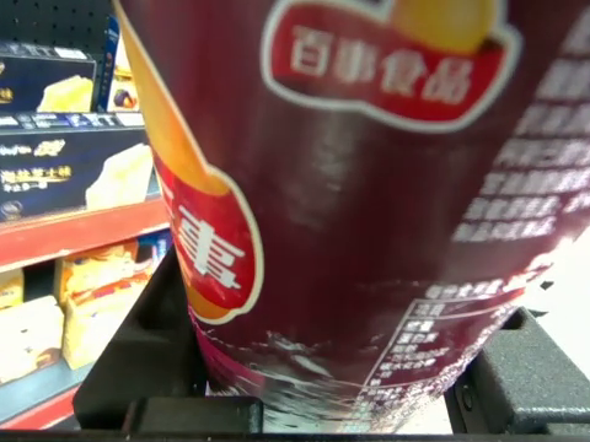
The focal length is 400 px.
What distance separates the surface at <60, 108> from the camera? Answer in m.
Estimated at 0.484 meters.

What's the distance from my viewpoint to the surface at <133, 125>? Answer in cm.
About 40.3 centimeters from the camera.

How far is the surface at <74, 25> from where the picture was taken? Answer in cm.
Somewhere near 55.9 centimeters.

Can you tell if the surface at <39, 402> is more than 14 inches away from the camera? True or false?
true

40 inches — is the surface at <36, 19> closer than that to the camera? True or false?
true

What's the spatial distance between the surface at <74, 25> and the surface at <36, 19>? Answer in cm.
Looks like 4.9 centimeters.

